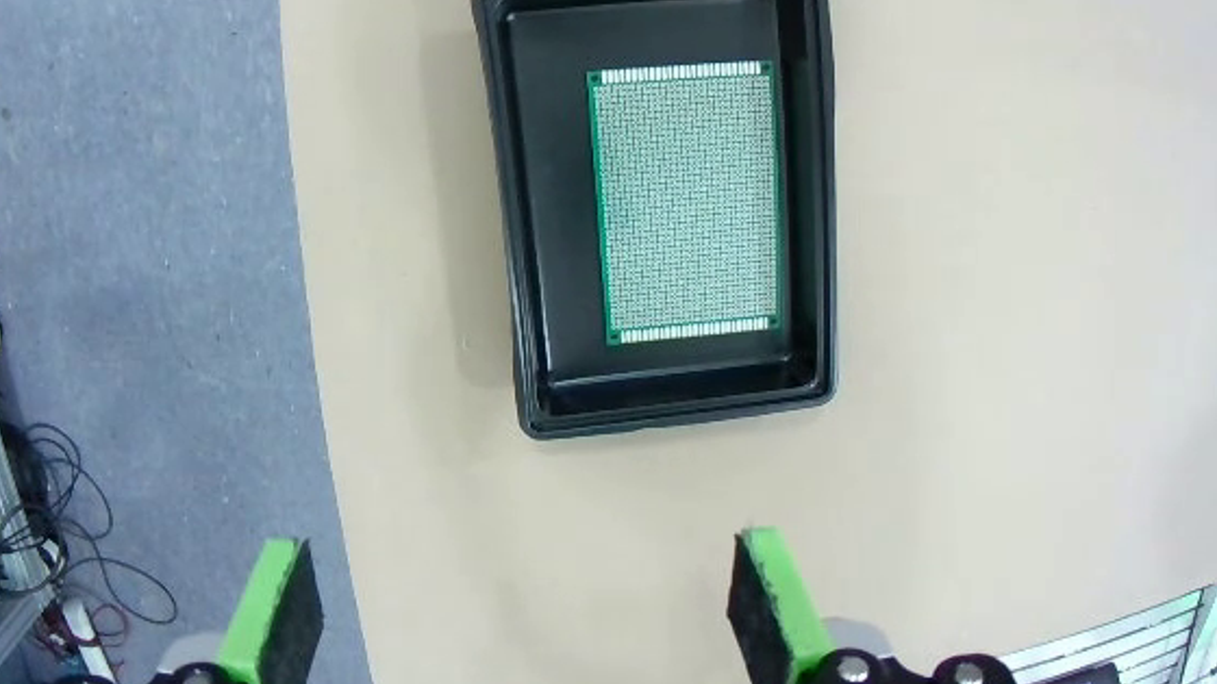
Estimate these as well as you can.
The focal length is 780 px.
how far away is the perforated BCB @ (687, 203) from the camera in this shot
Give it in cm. Approximately 32.9 cm.
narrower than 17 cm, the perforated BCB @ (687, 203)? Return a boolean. True
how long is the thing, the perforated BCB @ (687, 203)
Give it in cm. Approximately 11.8 cm.
